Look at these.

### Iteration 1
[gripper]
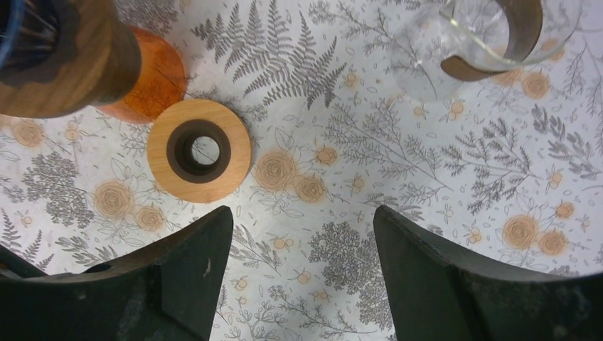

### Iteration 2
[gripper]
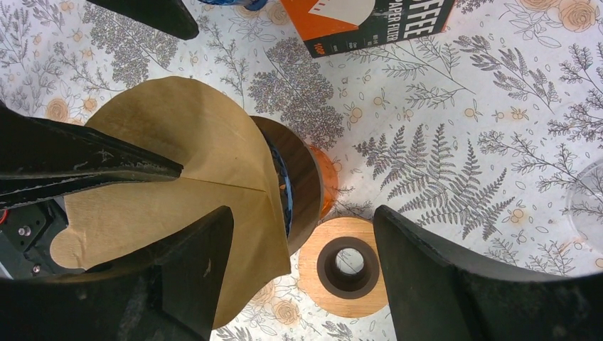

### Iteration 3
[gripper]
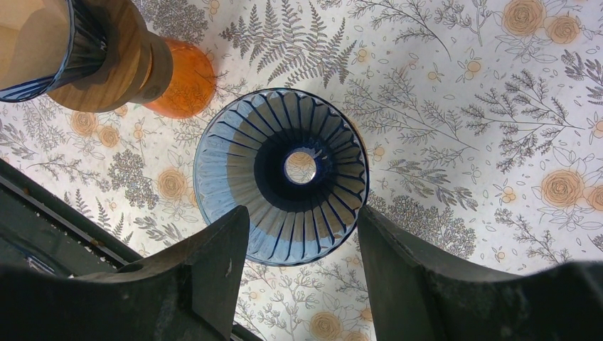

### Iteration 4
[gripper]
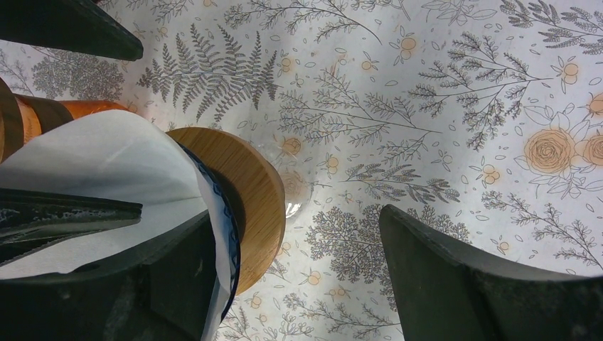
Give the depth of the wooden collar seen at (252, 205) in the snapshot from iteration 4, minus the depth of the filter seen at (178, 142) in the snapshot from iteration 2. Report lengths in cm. 2.2 centimetres.
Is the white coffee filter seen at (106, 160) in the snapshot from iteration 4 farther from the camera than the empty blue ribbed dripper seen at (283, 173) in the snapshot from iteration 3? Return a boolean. False
